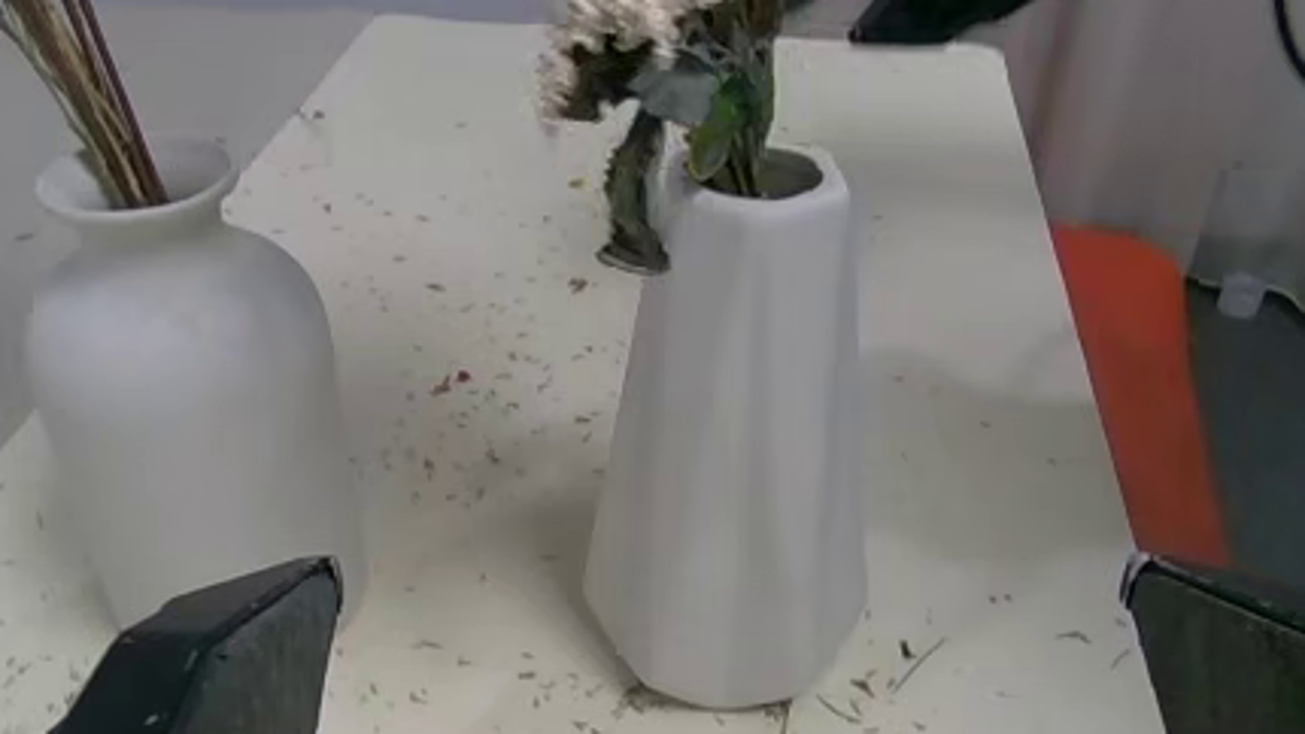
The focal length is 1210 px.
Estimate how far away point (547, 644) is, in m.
0.338
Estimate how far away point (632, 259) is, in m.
0.271
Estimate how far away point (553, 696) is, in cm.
32.4
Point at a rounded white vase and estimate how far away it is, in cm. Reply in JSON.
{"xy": [177, 401], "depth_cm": 27.2}
